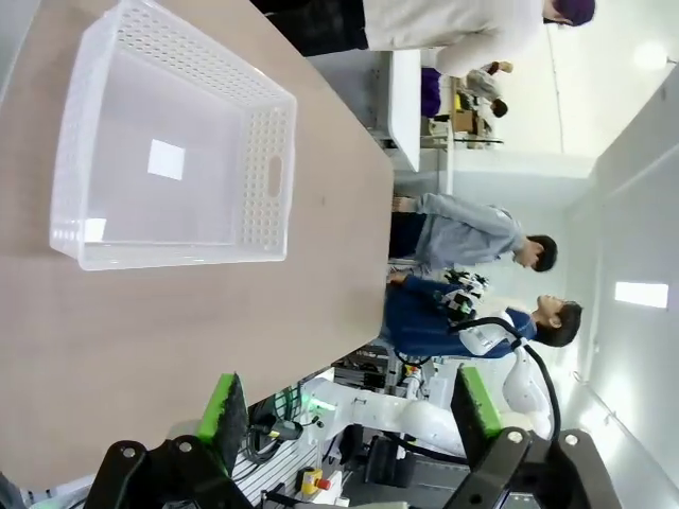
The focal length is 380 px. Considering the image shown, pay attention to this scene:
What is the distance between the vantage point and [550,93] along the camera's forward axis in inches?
131.33

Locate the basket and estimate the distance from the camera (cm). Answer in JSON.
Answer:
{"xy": [265, 187], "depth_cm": 47.6}

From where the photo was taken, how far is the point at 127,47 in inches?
11.15

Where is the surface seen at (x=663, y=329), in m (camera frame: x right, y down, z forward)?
(2.267, 0.482, 1.966)

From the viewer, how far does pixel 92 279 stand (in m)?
0.292

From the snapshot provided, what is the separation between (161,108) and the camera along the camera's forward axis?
1.145ft

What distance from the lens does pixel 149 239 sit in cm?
35.5

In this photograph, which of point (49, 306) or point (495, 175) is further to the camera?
point (495, 175)

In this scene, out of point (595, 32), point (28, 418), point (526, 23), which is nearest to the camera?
point (28, 418)

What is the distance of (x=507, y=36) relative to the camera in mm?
822

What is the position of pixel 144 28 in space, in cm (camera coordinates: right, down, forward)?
(-16.8, -20.1, 26.0)

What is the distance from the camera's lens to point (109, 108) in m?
0.288

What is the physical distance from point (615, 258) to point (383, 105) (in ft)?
9.416

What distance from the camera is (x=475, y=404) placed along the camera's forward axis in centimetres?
10.9

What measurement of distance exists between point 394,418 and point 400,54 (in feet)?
4.209

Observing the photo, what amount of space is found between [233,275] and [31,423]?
1.036 ft

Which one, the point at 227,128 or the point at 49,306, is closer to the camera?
the point at 49,306

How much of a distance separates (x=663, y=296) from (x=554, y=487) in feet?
9.721
